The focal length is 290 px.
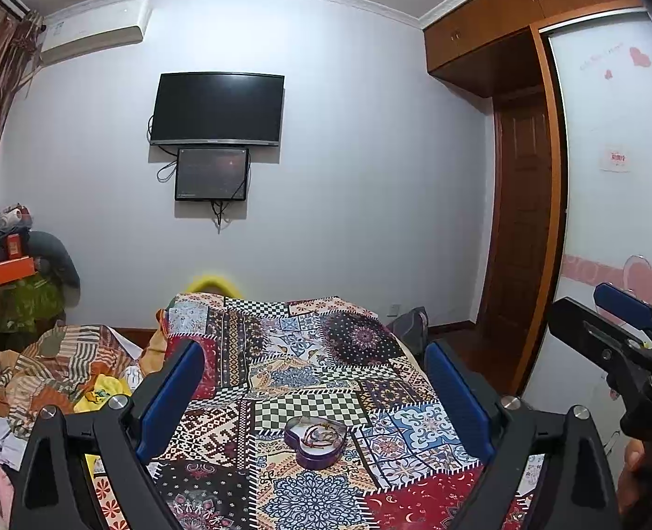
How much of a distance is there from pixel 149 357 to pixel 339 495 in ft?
2.23

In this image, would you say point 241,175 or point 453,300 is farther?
point 453,300

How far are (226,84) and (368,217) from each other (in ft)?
3.83

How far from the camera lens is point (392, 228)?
1.83 meters

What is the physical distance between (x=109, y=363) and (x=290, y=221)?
1.20 meters

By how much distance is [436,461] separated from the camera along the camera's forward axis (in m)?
0.34

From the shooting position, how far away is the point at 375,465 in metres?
0.35

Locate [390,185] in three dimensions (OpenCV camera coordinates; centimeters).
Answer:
(42.0, -51.0, 176.2)

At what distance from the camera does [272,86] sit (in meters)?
1.34

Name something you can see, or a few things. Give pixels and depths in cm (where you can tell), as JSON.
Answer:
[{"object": "purple heart-shaped tin", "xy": [315, 441], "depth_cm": 38.5}, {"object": "wardrobe door", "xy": [616, 197]}, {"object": "patchwork cloth", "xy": [314, 513]}]

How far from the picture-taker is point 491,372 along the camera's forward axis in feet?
5.31

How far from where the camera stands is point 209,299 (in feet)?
3.07

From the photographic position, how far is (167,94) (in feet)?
3.84

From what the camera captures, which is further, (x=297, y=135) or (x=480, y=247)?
(x=480, y=247)

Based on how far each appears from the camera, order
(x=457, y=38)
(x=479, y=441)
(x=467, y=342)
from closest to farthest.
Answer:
(x=479, y=441) → (x=457, y=38) → (x=467, y=342)

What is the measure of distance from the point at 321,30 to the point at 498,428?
81.07 inches

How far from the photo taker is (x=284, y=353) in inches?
31.47

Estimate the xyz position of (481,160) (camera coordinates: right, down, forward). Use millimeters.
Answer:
(1272, -845, 1959)
